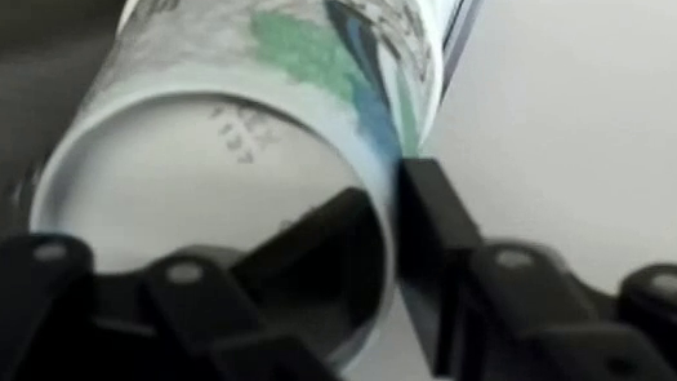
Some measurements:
Range to the point at 359,147?
A) 30.5 cm
B) 15.9 cm
Answer:
B
How far is the point at 569,373 to the point at 437,310?
A) 7.4 cm
B) 11.9 cm
C) 19.1 cm
D) 4.6 cm
Answer:
D
how far away is the point at 528,138 from the camera in this shot
A) 51.5 cm
B) 36.5 cm
Answer:
A
